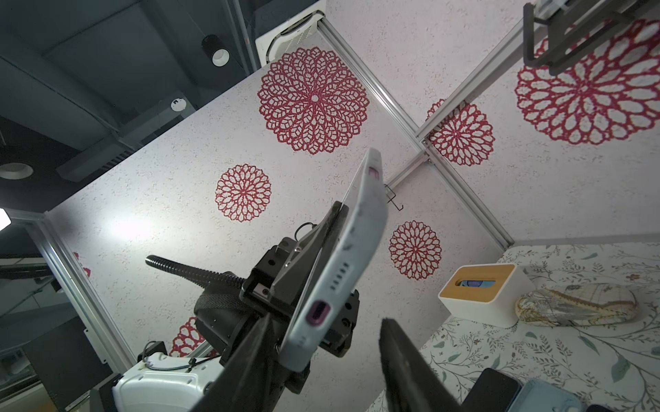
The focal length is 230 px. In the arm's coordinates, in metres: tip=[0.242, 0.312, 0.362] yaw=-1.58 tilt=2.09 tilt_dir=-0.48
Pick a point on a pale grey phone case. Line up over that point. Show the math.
Pale grey phone case: pixel (357, 242)
Where the gripper would land: (325, 331)
Error right in the picture ≈ 0.027 m
Error up in the picture ≈ -0.037 m, ignoring height (the point only appears above the landing spot because of the viewpoint)
Picture right, in the arm's axes = (cos(yaw), sin(yaw)) = (cos(-1.58), sin(-1.58)) = (-0.009, -1.000)
Picture up, in the arm's axes = (-sin(yaw), cos(yaw)) = (1.000, -0.009)
Move = error right × picture right + error up × picture up = 0.027 × (-0.009, -1.000) + (-0.037) × (1.000, -0.009) = (-0.037, -0.027) m
Goal = tip + move = (0.242, 0.312) + (-0.037, -0.027) = (0.205, 0.285) m
Distance to move = √((-0.037)² + (-0.027)²) = 0.046 m
Lined up before the move (within 0.02 m)? 0.046 ≥ 0.02, so no
